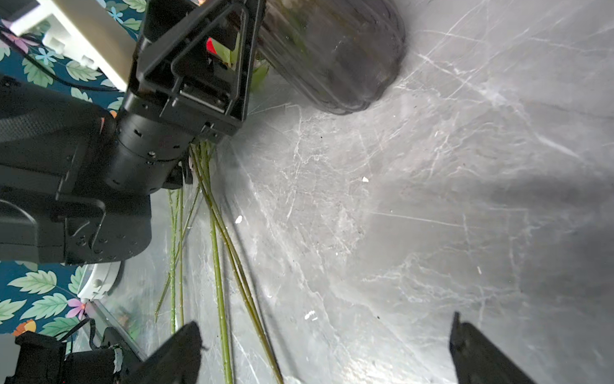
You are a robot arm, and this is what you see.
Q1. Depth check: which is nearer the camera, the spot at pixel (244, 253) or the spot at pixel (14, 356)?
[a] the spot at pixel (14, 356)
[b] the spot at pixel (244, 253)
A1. [b]

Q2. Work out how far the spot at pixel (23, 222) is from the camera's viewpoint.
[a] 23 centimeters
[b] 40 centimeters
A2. [a]

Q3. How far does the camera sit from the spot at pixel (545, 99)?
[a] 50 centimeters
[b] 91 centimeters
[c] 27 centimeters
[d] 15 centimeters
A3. [d]

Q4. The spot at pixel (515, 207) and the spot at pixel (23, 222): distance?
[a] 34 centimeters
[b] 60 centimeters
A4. [a]

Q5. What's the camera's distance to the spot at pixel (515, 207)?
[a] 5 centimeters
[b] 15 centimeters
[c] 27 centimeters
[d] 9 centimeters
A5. [b]

